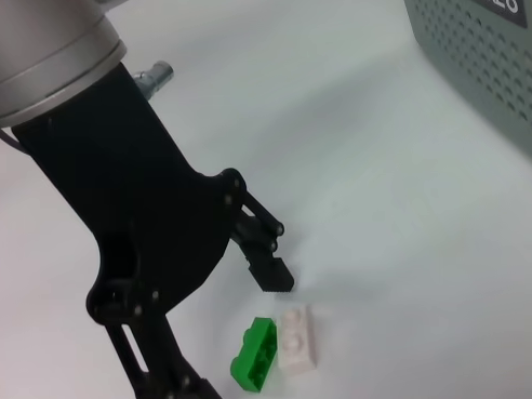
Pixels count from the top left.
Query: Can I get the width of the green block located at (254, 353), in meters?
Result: 0.017 meters
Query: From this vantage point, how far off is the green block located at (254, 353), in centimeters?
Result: 30.8 centimeters
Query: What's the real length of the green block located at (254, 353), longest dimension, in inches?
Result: 1.3 inches
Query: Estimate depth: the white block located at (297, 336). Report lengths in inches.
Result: 12.3 inches
